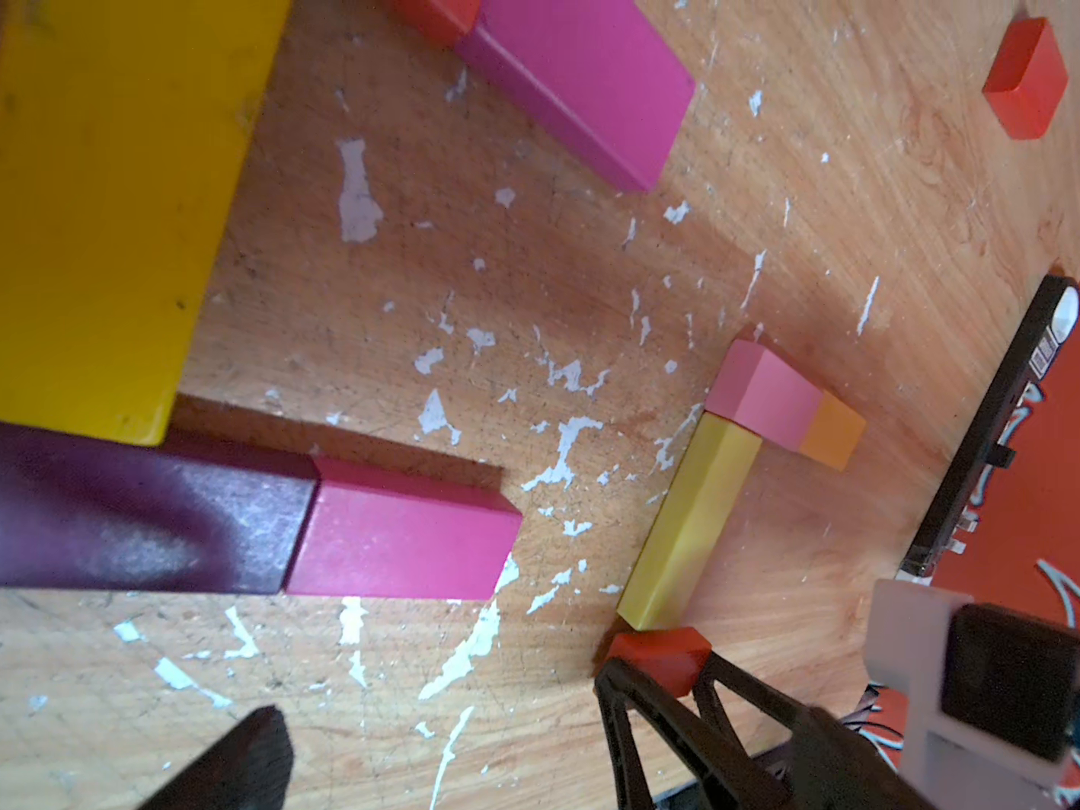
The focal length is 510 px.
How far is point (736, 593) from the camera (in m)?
0.29
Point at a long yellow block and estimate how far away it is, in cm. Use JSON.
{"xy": [129, 84], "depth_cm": 7.6}
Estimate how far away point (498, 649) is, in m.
0.19
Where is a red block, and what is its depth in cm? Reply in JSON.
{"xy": [1023, 87], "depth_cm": 24.2}
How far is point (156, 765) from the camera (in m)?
0.13
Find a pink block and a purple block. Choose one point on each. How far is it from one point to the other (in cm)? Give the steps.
Pink block: at (581, 62), depth: about 11.3 cm
Purple block: at (27, 506), depth: about 8.6 cm
Difference in the image plane: about 13.0 cm
Depth difference = 11.3 - 8.6 = 2.7 cm
Total distance = sqrt(difference in the image plane^2 + depth difference^2) = sqrt(13.0^2 + 2.7^2) = 13.3 cm
